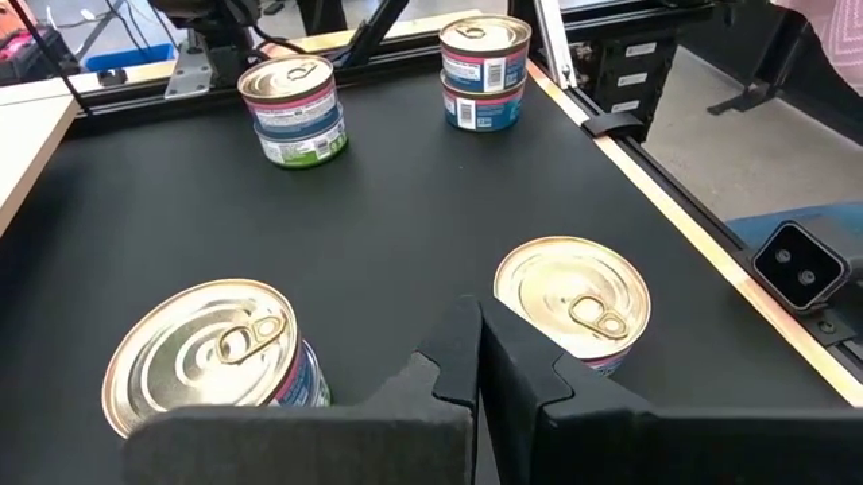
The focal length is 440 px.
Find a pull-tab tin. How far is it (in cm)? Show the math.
Position in the image: (573, 297)
Opposite edges: (518, 247), (640, 337)
Span in the image = sqrt((640 - 518)^2 + (337 - 247)^2) = 152 px
Physical span ≈ 8.5 cm
Depth = focal length * physical span / span in the image = 440 * 8.5 / 152 = 24.6 cm
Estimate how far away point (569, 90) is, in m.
0.494
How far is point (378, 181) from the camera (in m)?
0.400
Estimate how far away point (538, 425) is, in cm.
6.0
